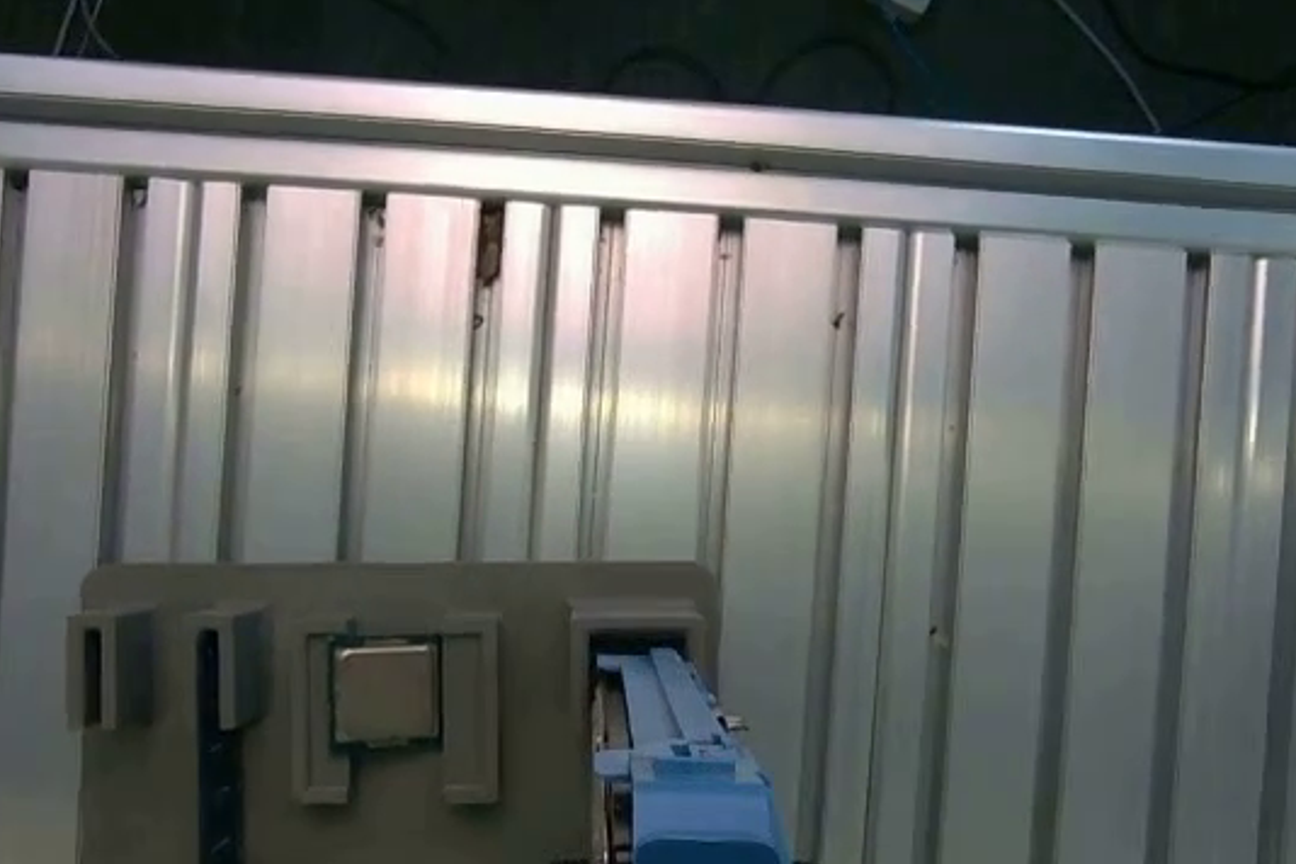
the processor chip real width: 3 centimetres
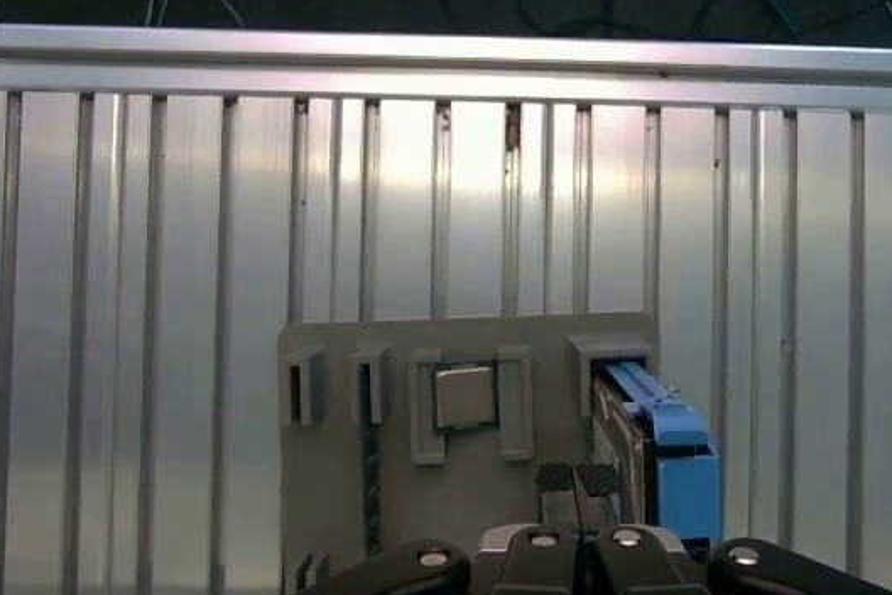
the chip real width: 3 centimetres
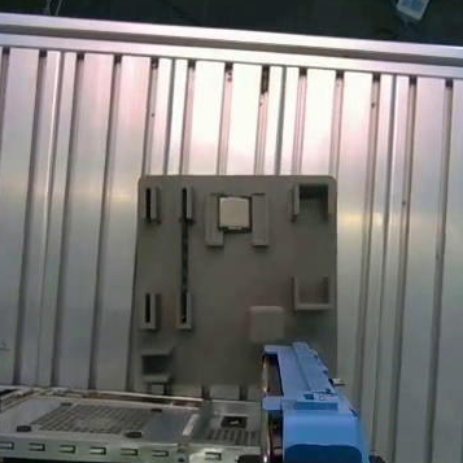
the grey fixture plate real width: 21 centimetres
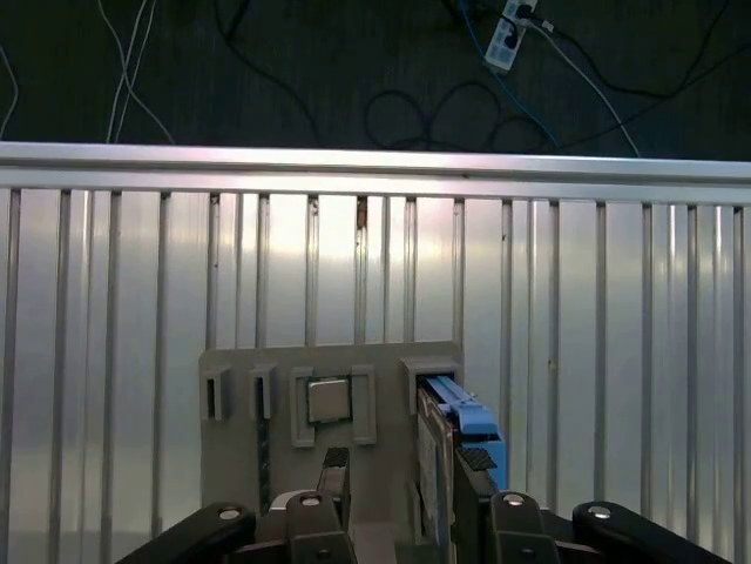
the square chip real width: 3 centimetres
